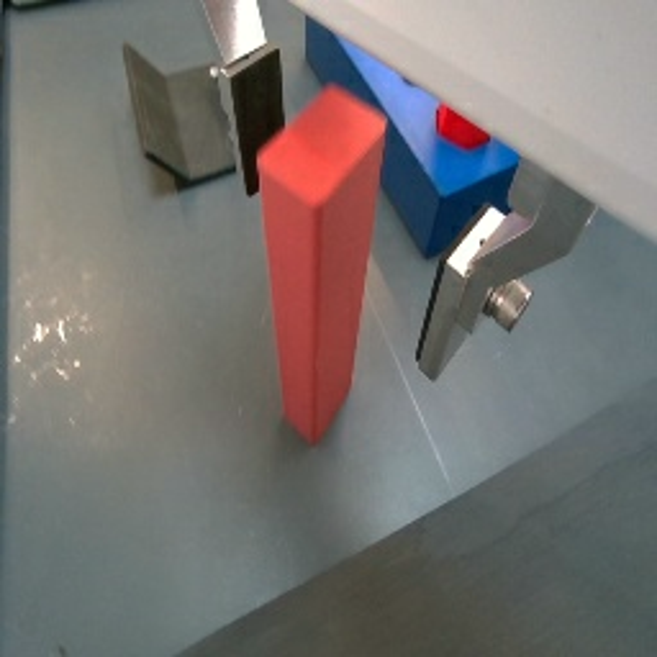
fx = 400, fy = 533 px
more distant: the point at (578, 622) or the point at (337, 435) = point at (337, 435)
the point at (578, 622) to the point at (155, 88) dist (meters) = 0.406
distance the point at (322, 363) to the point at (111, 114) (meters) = 0.317
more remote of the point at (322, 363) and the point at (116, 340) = point at (116, 340)
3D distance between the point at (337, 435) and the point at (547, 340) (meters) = 0.159
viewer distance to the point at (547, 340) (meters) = 0.280
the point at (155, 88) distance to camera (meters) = 0.359
